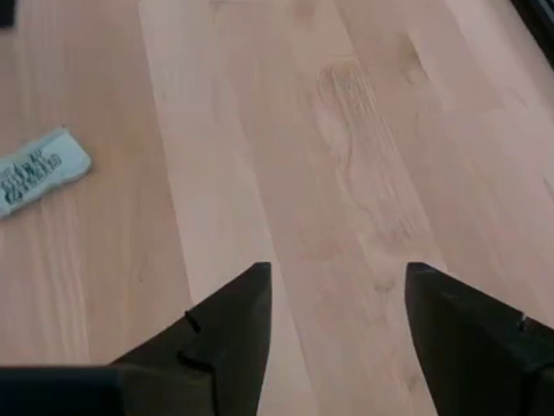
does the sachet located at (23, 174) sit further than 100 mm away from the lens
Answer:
Yep
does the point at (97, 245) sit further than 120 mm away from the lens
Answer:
Yep
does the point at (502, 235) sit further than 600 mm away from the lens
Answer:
Nope
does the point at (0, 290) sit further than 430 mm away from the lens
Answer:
Nope
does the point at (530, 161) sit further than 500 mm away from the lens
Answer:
Nope
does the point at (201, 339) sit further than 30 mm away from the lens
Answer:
Yep
